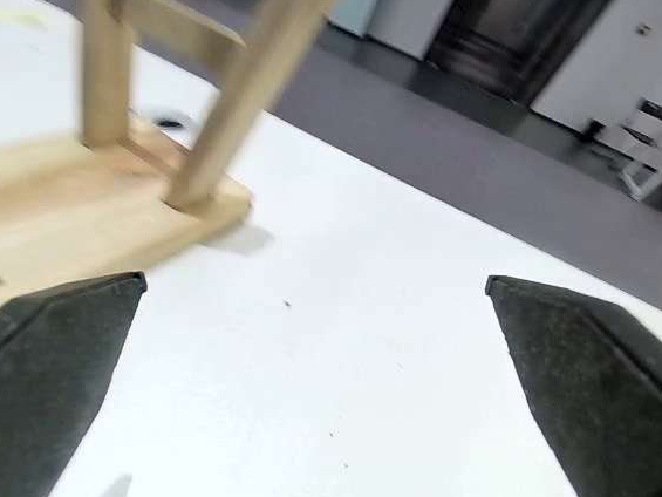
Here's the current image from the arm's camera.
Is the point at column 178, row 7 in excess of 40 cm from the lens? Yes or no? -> no
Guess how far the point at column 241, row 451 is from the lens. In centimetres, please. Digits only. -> 17.3
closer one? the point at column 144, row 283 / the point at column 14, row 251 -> point at column 144, row 283
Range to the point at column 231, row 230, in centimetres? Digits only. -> 28.5
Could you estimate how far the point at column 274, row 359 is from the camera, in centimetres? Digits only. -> 21.6
